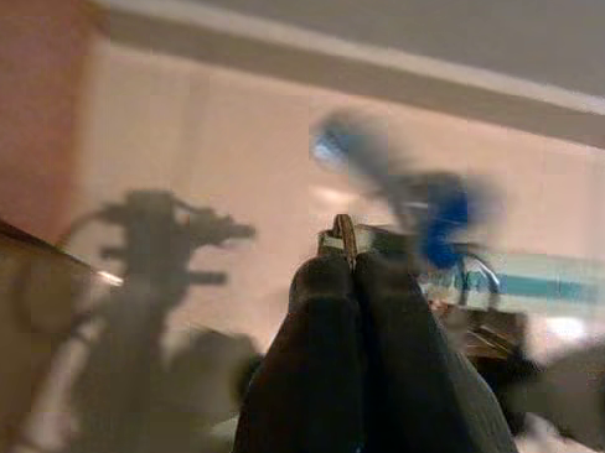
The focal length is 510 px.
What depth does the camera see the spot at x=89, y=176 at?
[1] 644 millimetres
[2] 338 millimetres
1
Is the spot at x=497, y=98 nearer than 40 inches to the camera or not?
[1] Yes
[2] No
1
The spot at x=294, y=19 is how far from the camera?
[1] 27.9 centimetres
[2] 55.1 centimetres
2
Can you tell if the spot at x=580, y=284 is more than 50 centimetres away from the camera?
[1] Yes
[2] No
1
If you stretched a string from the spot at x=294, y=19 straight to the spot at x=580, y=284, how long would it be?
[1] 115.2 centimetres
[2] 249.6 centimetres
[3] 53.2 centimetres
3
